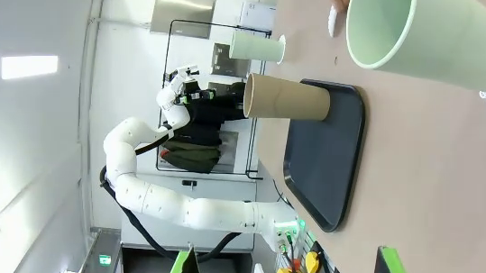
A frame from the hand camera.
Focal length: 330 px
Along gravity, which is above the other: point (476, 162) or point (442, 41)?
point (442, 41)
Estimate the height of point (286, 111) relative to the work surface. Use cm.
8.5
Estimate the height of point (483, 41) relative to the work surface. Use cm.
9.2
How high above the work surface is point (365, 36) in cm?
14.5
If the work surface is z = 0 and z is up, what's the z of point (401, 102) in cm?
0.0
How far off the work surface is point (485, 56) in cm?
8.3
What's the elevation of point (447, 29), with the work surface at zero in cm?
13.1
